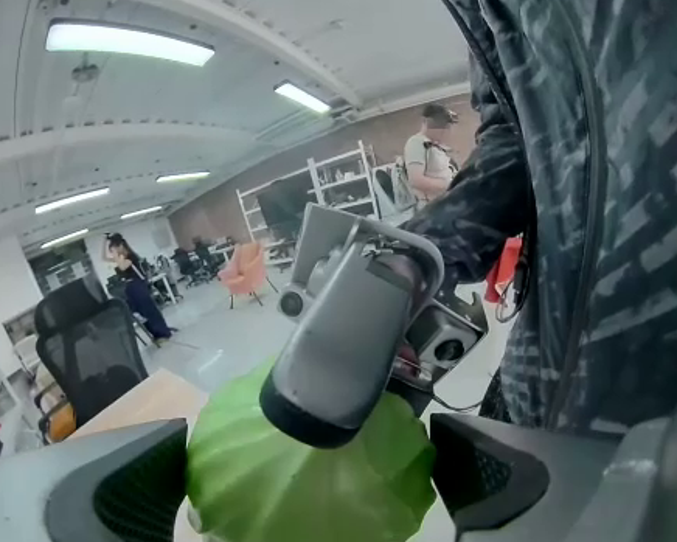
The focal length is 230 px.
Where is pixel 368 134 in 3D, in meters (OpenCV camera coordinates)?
(0.548, -2.299, 3.733)

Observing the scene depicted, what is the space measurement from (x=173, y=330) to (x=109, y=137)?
266.1 centimetres

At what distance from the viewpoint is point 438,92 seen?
3094mm

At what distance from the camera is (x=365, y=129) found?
146.87 inches

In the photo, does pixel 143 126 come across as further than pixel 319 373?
Yes

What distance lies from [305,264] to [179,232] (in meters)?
5.927

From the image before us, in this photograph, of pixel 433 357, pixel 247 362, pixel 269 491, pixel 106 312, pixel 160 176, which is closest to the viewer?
pixel 269 491

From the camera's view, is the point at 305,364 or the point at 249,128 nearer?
the point at 305,364

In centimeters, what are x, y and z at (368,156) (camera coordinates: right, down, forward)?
(53.0, -191.1, 377.3)

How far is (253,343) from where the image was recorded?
2.158 metres

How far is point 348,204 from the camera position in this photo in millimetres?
3922

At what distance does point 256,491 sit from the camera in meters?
0.054

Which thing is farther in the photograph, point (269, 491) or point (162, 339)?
point (162, 339)

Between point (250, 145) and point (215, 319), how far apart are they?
10.632 feet

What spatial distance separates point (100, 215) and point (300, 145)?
4.476 m

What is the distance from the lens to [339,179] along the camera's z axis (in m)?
3.927

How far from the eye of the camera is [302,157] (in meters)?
4.097

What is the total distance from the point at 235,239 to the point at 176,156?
203.4 cm

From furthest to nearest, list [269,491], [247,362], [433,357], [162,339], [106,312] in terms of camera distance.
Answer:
[162,339], [247,362], [106,312], [433,357], [269,491]

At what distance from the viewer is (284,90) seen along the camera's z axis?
87.93 inches

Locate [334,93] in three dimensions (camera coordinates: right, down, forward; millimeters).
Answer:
(12, -2640, 3111)

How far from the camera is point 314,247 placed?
5.66 inches

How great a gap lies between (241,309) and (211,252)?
89.47 inches
